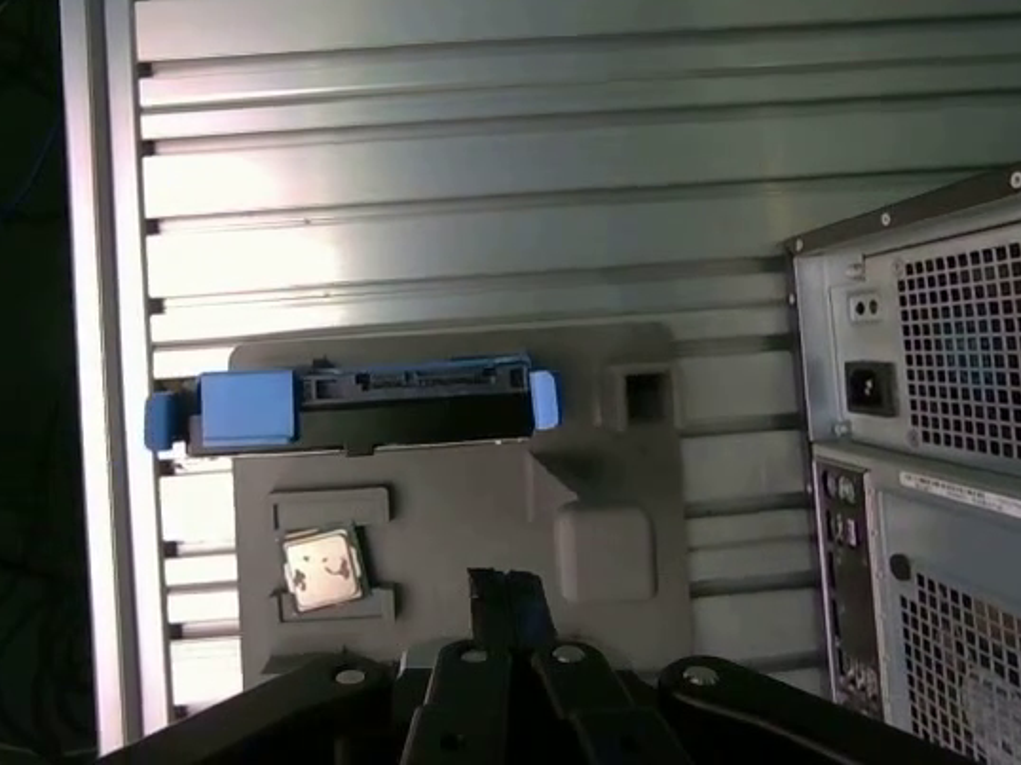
Q1. I'm wondering whether the small square metal chip is less wide than 2.7 centimeters.
A1. Nope.

Q2. Which object has the greater depth, the computer case or the grey holder?
A2. grey holder

Q3. Please tell me the depth of the small square metal chip as seen from the camera. I need it in cm. Number only.
A3. 34.5

